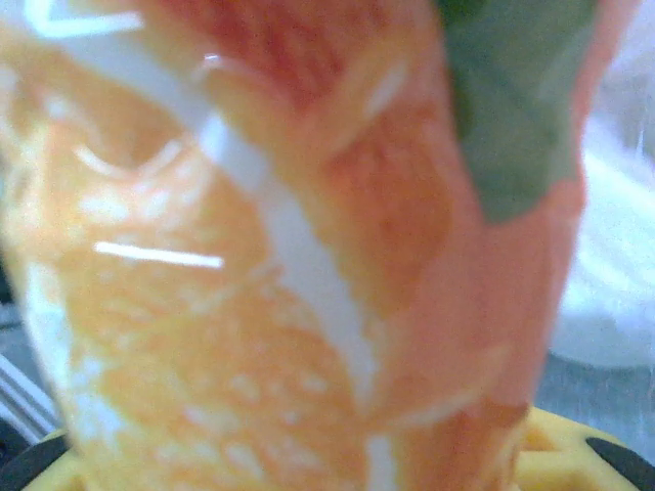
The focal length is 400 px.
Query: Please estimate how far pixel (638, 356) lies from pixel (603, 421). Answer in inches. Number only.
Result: 2.5
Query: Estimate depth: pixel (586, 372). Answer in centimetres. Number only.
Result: 35.8
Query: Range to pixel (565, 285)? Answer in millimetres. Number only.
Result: 354
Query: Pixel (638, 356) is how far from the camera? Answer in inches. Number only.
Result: 13.3
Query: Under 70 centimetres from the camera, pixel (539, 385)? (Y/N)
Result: Y
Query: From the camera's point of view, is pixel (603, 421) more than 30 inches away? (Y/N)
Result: N
